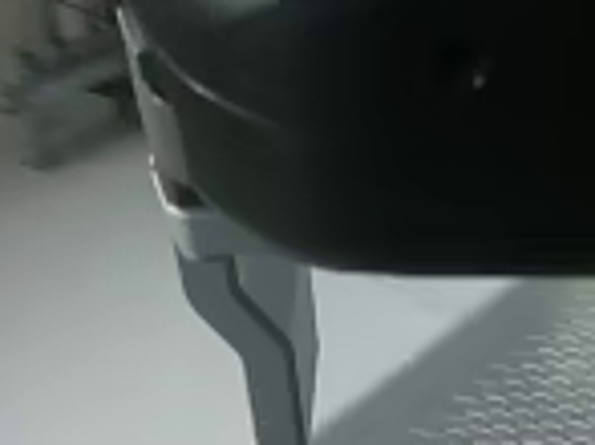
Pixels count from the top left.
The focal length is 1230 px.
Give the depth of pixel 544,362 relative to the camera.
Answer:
The camera is 74.7 centimeters from pixel 544,362.
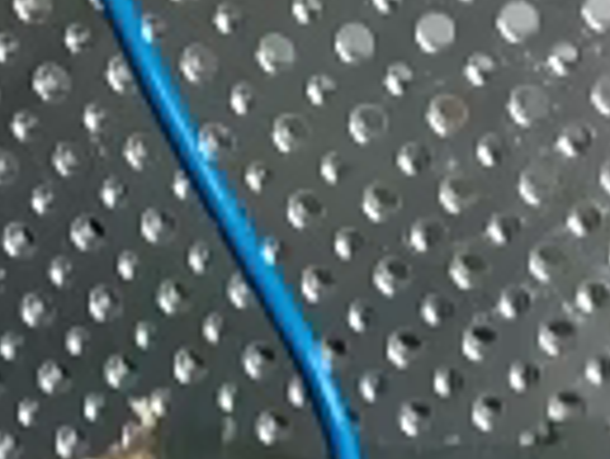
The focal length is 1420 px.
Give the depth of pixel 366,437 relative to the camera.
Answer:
The camera is 38.2 centimeters from pixel 366,437.
